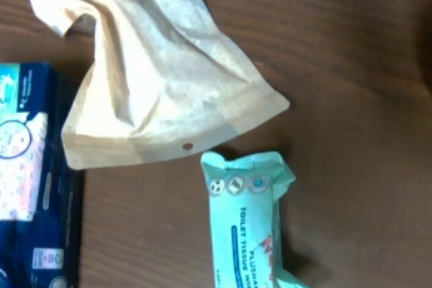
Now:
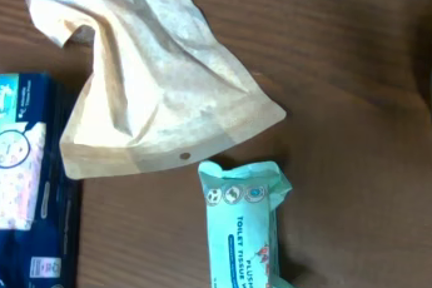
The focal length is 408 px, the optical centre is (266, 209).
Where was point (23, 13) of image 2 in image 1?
[23, 2]
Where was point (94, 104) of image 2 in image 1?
[96, 94]
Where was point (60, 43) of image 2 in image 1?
[61, 32]
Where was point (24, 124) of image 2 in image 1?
[25, 114]
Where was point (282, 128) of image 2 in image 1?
[285, 118]
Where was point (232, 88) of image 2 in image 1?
[234, 78]
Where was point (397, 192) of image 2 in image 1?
[401, 183]
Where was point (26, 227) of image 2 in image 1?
[28, 218]
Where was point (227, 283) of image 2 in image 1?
[230, 274]
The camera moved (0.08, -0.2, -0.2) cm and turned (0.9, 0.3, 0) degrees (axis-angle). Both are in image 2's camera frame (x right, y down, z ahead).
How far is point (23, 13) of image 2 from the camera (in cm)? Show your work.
Same point in image 1: (23, 2)
Lens distortion: small
Corrected for the turn = (23, 2) rotated by (-0.9, -0.3, 0) degrees = (22, 9)
Parallax in y = 9 - 13 = -4 px, too small to triangulate
Depth by eye ≈ 35.1 cm
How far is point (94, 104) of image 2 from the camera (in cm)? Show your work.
Same point in image 1: (96, 94)
Lens distortion: small
Corrected for the turn = (96, 94) rotated by (-0.9, -0.3, 0) degrees = (94, 101)
Parallax in y = 101 - 104 = -3 px, too small to triangulate
Depth by eye ≈ 27.8 cm
